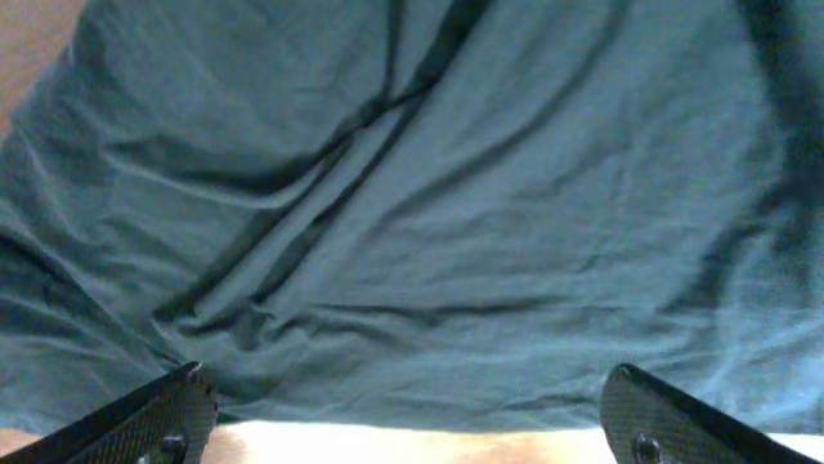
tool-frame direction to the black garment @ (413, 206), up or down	down
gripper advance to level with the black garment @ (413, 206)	18 centimetres
